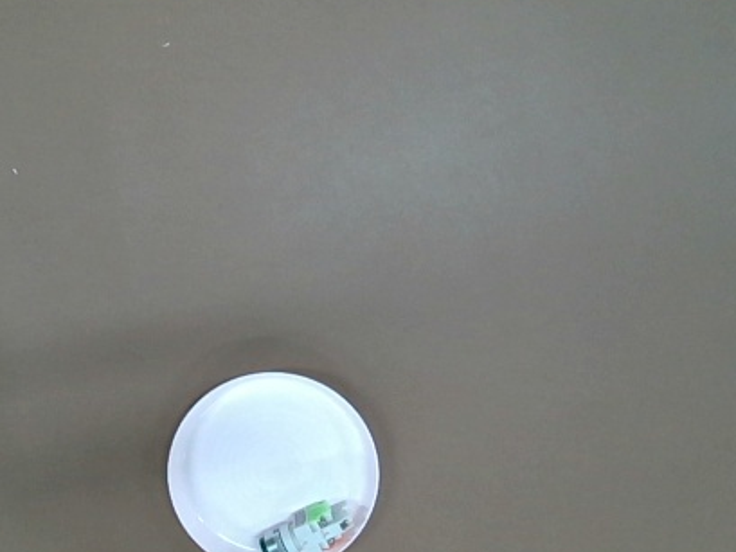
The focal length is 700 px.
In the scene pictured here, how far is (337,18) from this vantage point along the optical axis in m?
0.589

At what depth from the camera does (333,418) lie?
0.603m

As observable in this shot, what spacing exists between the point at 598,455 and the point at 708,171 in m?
0.261

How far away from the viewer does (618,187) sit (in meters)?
0.620

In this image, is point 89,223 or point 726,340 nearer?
point 89,223

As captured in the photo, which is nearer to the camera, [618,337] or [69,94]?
[69,94]

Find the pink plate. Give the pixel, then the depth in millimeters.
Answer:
(272, 466), 602 millimeters

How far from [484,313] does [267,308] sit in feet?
0.618

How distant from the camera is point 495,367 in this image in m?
0.620

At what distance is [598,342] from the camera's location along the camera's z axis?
24.69 inches

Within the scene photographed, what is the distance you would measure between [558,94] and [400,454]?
0.335 m

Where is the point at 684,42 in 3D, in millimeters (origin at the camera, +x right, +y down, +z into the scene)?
(260, -192, 618)

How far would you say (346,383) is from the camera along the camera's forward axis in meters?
0.608

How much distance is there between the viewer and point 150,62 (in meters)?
0.576

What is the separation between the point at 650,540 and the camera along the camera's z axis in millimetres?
643

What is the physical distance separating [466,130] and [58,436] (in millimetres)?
444

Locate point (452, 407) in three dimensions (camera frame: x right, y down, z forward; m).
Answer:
(0.073, 0.116, 0.619)
